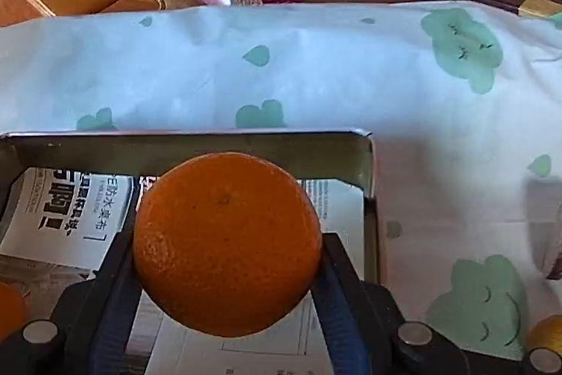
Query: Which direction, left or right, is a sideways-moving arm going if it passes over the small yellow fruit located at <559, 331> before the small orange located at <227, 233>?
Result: left
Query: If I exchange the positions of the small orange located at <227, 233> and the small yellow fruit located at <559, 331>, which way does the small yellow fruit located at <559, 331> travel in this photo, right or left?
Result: left
